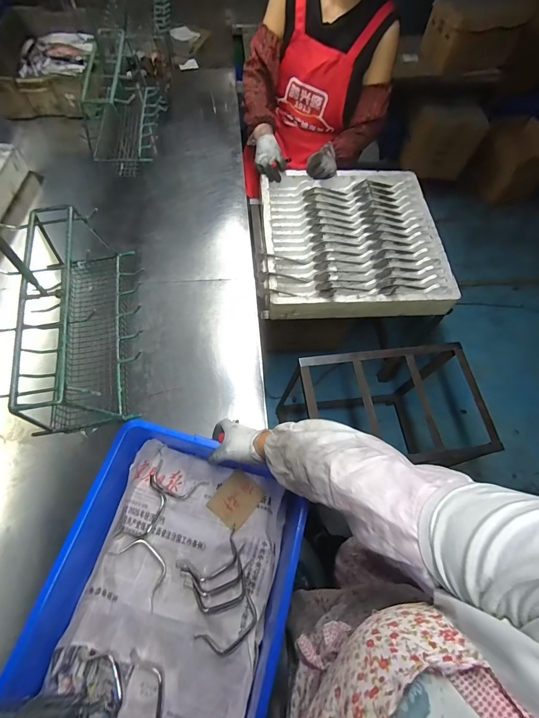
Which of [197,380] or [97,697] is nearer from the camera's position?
[97,697]

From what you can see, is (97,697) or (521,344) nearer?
(97,697)

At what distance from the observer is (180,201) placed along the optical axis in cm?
111.2

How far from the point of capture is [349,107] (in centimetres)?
108.2

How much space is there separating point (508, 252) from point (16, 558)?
2.37 metres

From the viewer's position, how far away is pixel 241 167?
1206 millimetres

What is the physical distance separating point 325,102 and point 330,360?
2.808 feet

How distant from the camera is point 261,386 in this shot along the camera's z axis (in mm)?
859

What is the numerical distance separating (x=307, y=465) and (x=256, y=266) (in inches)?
30.12

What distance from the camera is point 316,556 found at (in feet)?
3.76

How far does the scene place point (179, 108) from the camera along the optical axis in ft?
5.02

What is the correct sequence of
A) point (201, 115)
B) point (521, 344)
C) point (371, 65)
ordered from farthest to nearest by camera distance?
point (201, 115), point (521, 344), point (371, 65)

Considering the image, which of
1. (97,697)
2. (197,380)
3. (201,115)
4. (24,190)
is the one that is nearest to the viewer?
(97,697)

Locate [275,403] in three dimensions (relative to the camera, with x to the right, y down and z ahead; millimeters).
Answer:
(24, 189, 1398)

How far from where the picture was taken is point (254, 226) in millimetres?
1093

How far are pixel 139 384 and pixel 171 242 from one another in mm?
483

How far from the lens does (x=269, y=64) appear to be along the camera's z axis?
104.4 cm

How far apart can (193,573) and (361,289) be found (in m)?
0.80

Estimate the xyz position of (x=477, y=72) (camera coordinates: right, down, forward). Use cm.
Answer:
(100.2, -138.7, 158.2)

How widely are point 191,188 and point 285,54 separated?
19.26 inches

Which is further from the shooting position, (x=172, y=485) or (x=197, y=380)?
(x=197, y=380)

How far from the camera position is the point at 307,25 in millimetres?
971

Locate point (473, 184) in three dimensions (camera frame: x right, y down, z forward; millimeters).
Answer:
(1134, -973, 1825)
